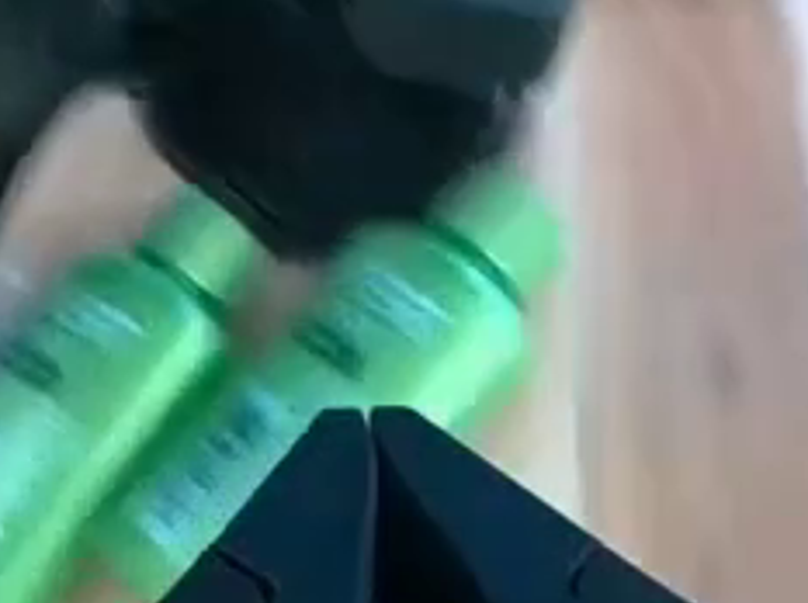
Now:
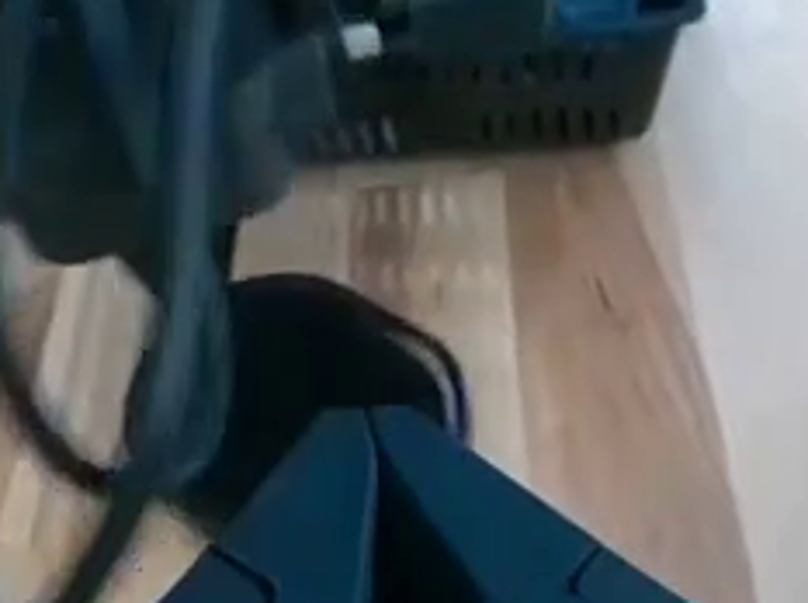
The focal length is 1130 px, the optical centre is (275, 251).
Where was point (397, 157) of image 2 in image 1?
out of view
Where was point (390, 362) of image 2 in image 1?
hidden
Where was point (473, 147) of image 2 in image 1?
out of view
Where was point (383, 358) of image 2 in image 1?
hidden
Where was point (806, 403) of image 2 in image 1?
out of view
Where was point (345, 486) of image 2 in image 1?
on the gripper
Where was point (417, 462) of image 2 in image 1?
on the gripper
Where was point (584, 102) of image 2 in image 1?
out of view
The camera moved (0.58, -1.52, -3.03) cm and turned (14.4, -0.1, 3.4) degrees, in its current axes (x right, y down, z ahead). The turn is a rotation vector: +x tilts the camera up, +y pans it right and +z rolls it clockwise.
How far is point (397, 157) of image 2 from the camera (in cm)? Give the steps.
Match in image 1: out of view, so can't triangulate
Estimated depth ≈ 33.5 cm
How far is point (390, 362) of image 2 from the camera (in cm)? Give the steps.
Match in image 1: hidden, so can't triangulate
Estimated depth ≈ 28.5 cm
